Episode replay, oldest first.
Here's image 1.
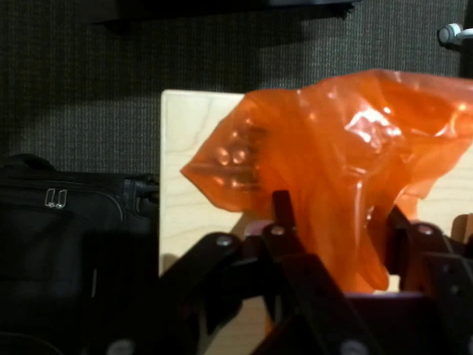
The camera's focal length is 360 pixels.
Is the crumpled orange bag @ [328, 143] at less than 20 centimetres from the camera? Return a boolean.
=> true
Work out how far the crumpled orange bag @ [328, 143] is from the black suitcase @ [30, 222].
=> approximately 67 centimetres
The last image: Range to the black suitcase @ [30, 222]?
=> approximately 68 centimetres
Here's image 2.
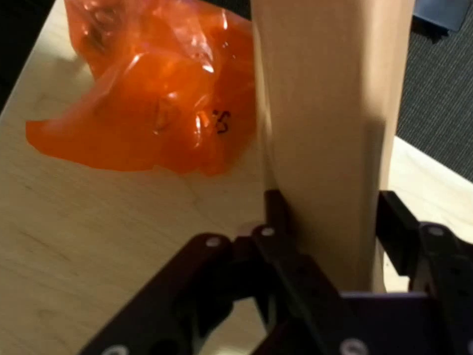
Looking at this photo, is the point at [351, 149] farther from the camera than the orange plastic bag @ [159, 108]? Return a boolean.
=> false
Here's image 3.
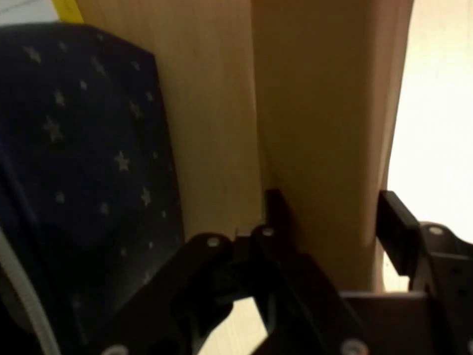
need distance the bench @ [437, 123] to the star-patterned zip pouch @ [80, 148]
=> approximately 19 centimetres
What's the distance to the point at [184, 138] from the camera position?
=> approximately 21 centimetres
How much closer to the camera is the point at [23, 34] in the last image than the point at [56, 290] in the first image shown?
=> 55 centimetres
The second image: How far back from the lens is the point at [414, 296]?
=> approximately 9 centimetres
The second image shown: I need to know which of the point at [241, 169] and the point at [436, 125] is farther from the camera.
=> the point at [436, 125]
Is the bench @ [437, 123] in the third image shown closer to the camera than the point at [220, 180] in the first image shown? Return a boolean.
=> false
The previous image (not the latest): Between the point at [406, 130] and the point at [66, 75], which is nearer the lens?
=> the point at [66, 75]
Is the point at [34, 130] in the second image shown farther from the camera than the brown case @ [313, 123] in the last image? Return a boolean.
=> true
